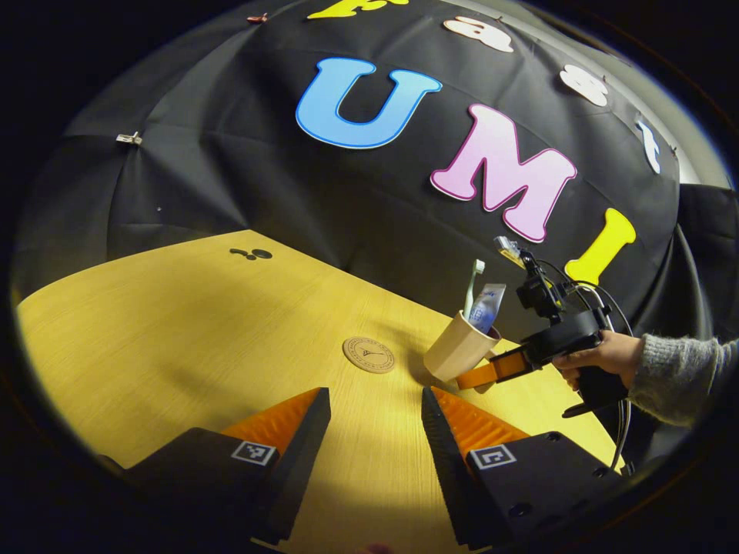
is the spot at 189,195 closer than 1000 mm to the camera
yes
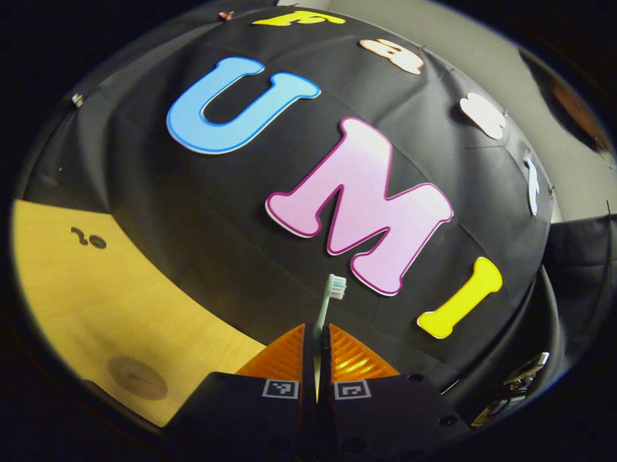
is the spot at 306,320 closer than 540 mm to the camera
yes
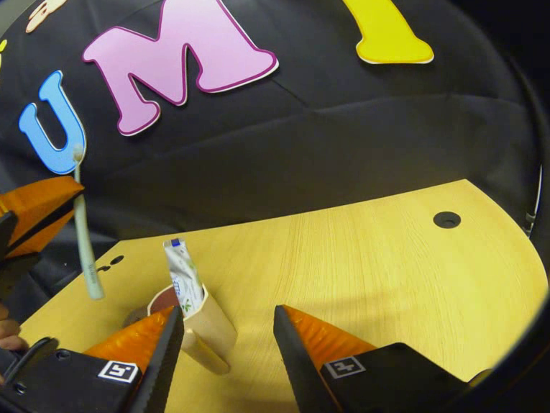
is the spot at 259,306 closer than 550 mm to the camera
yes
